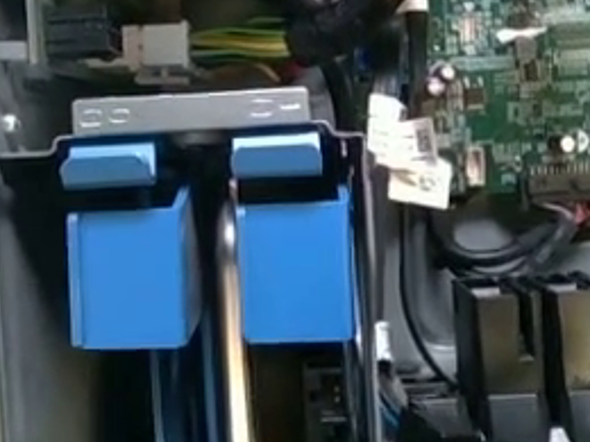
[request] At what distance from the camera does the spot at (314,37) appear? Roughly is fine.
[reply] 23 cm
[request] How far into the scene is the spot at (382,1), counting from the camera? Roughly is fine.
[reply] 23 cm
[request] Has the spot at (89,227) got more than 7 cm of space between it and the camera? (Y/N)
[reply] Y
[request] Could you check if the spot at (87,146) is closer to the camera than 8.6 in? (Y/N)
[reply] Y
